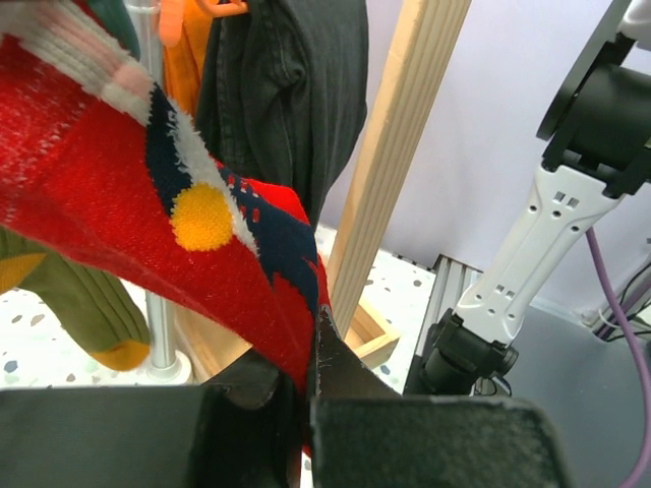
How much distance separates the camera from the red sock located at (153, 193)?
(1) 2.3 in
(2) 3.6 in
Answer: (1) 2.3 in
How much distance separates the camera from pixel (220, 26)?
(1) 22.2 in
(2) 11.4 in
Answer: (2) 11.4 in
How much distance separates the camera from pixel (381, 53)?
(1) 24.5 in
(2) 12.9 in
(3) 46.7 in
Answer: (1) 24.5 in
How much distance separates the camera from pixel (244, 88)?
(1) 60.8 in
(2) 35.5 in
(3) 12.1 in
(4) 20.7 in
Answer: (3) 12.1 in
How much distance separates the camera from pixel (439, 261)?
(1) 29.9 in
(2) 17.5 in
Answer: (1) 29.9 in
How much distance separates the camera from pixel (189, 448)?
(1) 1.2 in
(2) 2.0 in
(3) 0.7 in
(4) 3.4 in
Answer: (1) 1.2 in
